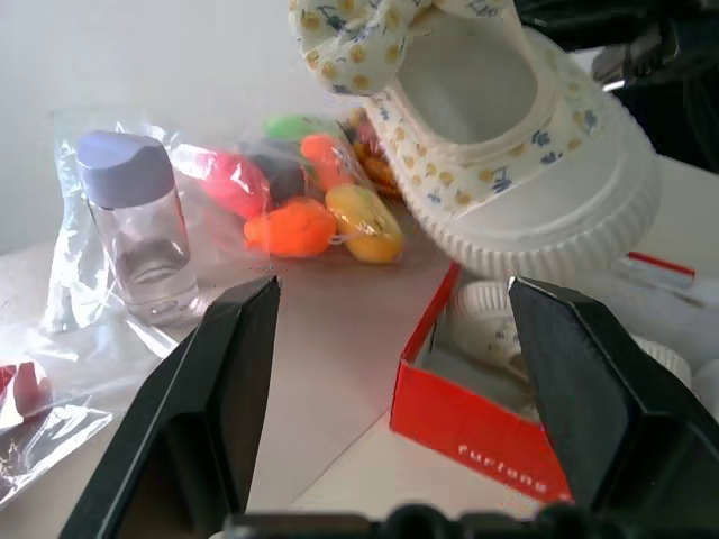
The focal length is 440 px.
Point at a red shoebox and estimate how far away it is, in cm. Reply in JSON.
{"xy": [457, 409], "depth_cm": 23.4}
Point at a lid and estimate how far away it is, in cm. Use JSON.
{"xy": [126, 168], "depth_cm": 25.4}
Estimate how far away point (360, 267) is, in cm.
39.0
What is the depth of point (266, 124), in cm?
45.9
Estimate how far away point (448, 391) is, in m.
0.228
